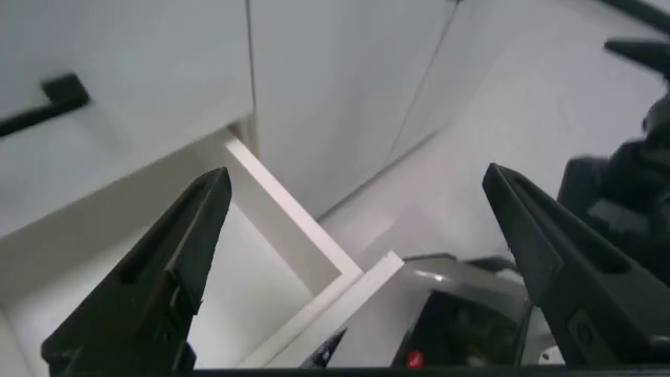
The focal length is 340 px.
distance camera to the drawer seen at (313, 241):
0.353 meters
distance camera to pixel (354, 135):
0.665 meters
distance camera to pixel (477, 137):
1.225 meters
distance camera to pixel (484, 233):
1.043 meters
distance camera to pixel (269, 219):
0.420 meters
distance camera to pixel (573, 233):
0.089 meters
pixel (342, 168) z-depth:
0.745 meters
